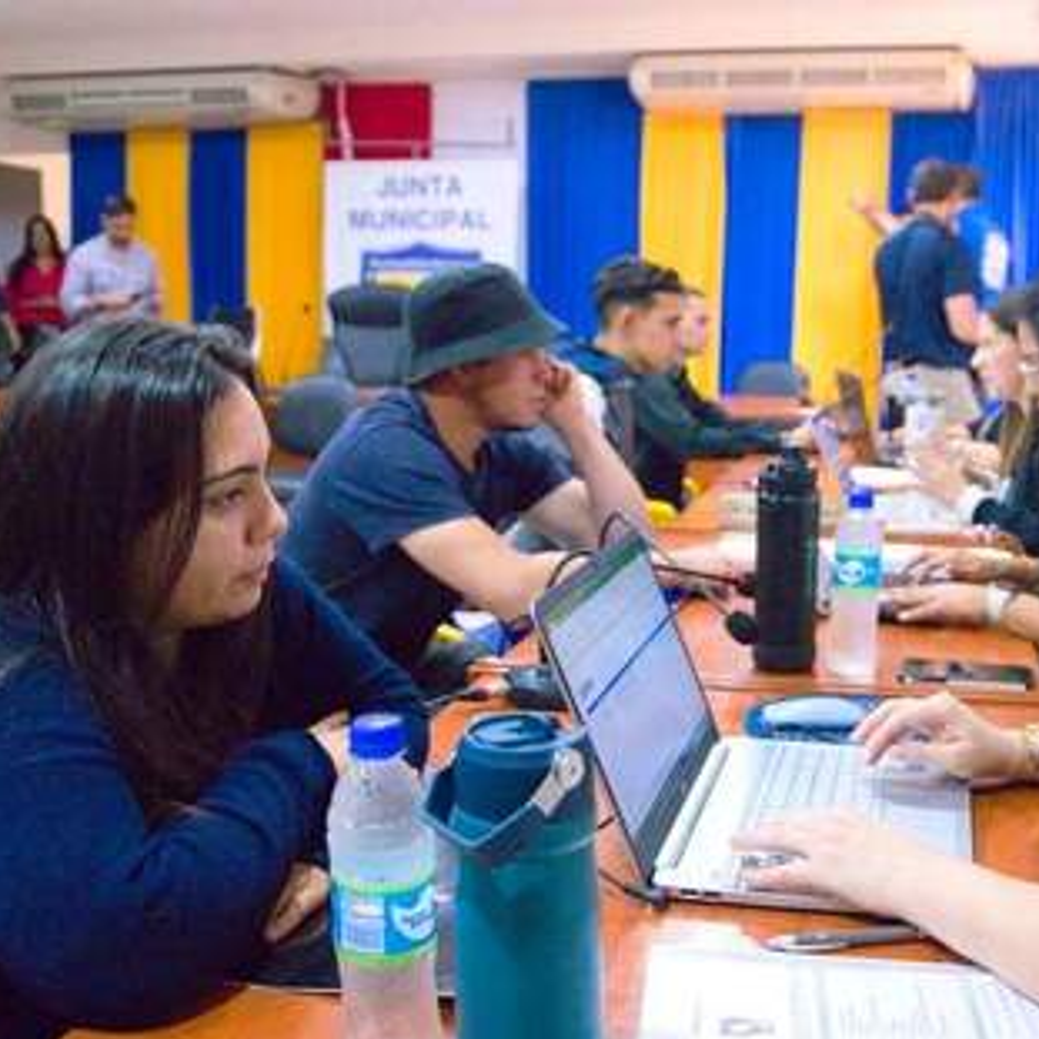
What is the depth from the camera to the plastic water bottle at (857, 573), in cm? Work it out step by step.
Opposite edges: (861, 485), (847, 683)
Actual size across the line of sight ≈ 26.6 cm
Apparent size = √((861 - 847)² + (683 - 485)²) = 198 px
Focal length ≈ 1350 px
Depth = focal length · actual size / apparent size = 1350 · 26.6 / 198 = 181.4 cm
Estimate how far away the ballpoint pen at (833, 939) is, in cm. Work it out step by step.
Opposite edges: (766, 947), (920, 933)
Actual size across the line of sight ≈ 11.6 cm
Apparent size = √((920 - 766)² + (947 - 933)²) = 155 px
Depth = focal length · actual size / apparent size = 1350 · 11.6 / 155 = 101.0 cm
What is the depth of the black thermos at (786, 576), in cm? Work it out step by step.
Opposite edges: (789, 451), (786, 674)
Actual size across the line of sight ≈ 29.2 cm
Apparent size = √((789 - 786)² + (674 - 451)²) = 223 px
Depth = focal length · actual size / apparent size = 1350 · 29.2 / 223 = 176.8 cm
